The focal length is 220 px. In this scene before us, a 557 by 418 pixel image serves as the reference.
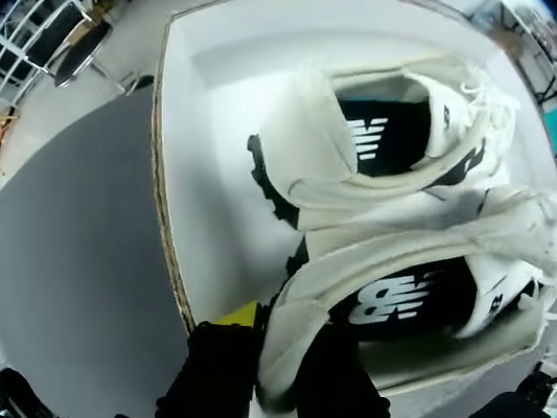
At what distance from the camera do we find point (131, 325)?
0.171 meters

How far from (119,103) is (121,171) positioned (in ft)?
0.319

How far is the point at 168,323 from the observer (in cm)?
17.1

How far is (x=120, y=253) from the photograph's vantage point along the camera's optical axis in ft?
0.585

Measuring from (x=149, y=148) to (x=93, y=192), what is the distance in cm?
9.2

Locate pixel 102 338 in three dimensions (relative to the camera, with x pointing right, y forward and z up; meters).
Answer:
(-0.215, 0.170, -0.155)

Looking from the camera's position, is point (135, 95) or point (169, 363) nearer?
point (169, 363)

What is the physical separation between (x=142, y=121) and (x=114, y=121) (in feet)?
0.162

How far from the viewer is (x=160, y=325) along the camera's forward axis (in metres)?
0.171

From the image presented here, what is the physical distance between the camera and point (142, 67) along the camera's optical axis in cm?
107.6

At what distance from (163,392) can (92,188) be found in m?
0.252

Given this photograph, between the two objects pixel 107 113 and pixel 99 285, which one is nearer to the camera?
pixel 99 285

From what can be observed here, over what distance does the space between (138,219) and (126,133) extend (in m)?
0.100

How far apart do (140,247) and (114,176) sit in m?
0.085

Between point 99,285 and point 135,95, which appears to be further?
point 135,95

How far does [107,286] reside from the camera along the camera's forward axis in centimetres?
17.5

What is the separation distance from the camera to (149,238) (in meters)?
0.179

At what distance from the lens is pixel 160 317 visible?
0.172m

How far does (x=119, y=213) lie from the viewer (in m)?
0.182

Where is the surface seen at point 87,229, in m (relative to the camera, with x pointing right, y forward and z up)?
(-0.219, 0.182, -0.020)

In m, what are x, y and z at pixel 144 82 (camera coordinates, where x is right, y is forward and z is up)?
(-0.816, 1.012, 0.796)
